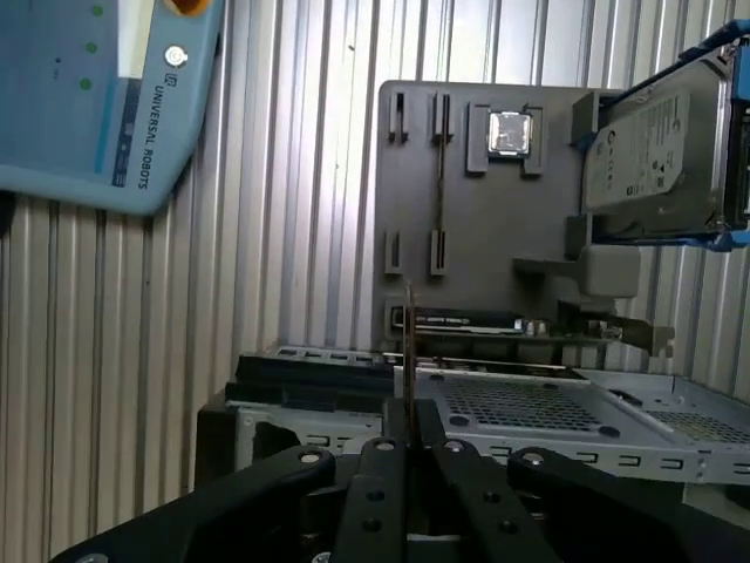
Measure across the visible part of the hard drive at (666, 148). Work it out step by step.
Real size ≈ 10.4 cm
Endpoints: (666, 70), (666, 238)
Size in pixels = 238 - 70 = 168 px
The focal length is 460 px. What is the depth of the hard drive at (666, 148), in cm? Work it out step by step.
Depth = focal length * real size / size in pixels = 460 * 10.4 / 168 = 28.5 cm
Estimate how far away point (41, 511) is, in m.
0.406
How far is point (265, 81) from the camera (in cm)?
37.9
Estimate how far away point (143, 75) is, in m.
0.344
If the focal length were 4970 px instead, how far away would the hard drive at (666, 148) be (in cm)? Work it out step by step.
Depth = focal length * real size / size in pixels = 4970 * 10.4 / 168 = 307.7 cm
